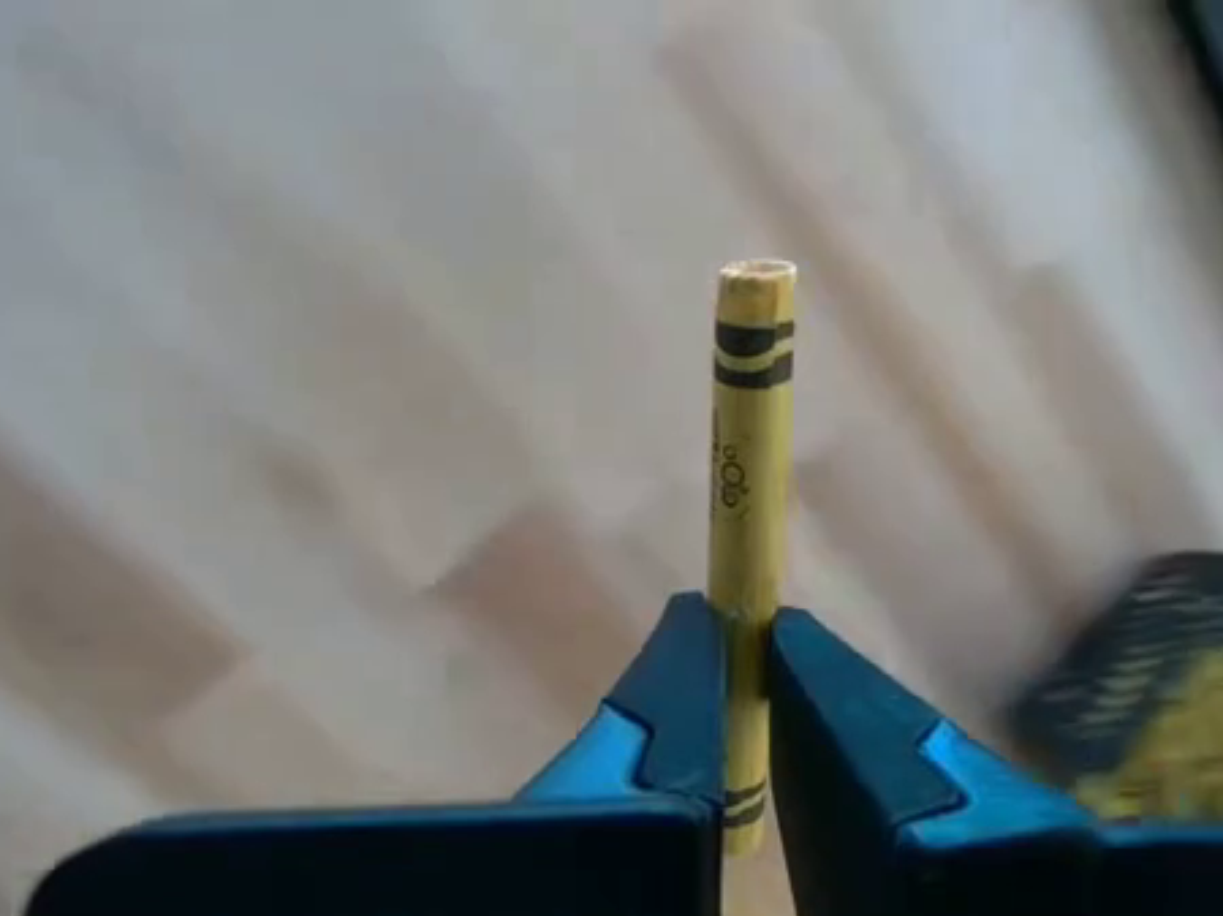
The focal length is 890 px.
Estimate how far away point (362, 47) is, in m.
0.202
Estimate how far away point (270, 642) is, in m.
0.221
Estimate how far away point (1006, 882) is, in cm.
4.5
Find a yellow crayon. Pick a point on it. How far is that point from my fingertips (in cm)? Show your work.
Where the fingertips would meet: at (766, 639), depth ≈ 10.9 cm
Yellow crayon: at (743, 466), depth ≈ 9.7 cm
Forward = object depth − fingertip depth = 9.7 − 10.9 = -1.2 cm
Right of the fingertips ≈ -0.4 cm
Down from the fingertips ≈ -2.1 cm
Distance = √(forward² + right² + down²) = √((-1.2)² + (-0.4)² + (-2.1)²) = 2.5 cm
